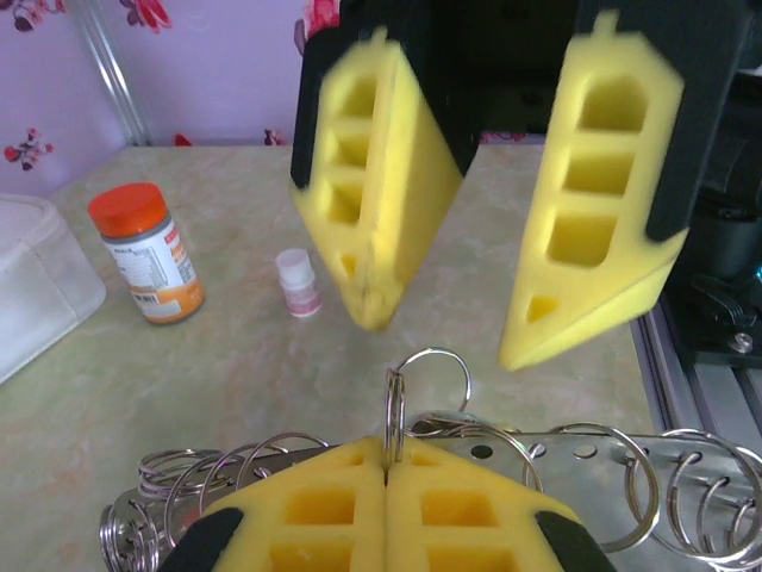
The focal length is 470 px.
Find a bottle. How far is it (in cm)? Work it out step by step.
Pixel: (149, 253)
Endpoints: (119, 188), (176, 320)
Span in the image = sqrt((176 - 119)**2 + (320 - 188)**2) = 144 px
True span ~ 11.3 cm
Depth = focal length * true span / span in the image = 470 * 11.3 / 144 = 36.9 cm
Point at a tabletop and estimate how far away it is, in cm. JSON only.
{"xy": [179, 393], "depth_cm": 33.4}
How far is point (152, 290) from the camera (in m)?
0.371
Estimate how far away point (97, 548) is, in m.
0.253
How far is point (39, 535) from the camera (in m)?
0.262
